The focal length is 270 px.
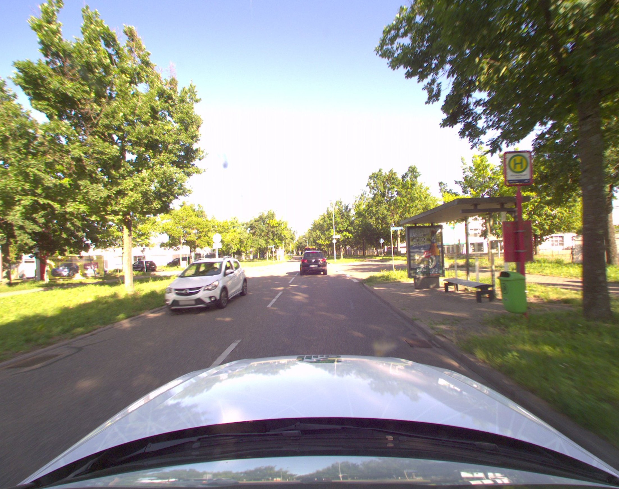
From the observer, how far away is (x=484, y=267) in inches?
622

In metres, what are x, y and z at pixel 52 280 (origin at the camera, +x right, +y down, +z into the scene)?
(-18.17, 2.58, 19.64)

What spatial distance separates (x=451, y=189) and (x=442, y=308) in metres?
16.6

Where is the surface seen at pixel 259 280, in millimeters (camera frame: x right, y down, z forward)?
(-3087, 2190, 16890)

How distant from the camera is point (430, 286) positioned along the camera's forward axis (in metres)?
9.81

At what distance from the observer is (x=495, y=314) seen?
519 cm

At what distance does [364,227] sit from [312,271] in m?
33.6

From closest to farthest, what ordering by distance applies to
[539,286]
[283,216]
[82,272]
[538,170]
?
[538,170] → [539,286] → [82,272] → [283,216]

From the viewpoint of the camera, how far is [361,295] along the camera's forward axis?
31.7 ft

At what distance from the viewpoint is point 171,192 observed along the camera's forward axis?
12199 mm

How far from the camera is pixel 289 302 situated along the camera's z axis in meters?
8.59

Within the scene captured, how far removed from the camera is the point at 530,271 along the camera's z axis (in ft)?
39.7

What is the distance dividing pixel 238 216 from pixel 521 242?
66831 mm

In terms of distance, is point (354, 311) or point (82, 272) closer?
point (354, 311)

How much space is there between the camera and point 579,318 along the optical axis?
4498 millimetres

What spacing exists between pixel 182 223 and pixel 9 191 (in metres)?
29.6

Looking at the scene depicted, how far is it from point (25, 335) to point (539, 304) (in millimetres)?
11138

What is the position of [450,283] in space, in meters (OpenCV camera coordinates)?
(4.61, 1.26, 8.73)

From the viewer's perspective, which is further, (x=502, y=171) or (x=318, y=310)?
(x=318, y=310)

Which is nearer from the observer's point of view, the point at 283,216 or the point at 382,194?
the point at 382,194

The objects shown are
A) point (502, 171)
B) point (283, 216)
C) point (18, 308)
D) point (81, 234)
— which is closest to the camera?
point (502, 171)

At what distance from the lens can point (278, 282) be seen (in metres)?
14.6

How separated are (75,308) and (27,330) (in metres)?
3.37
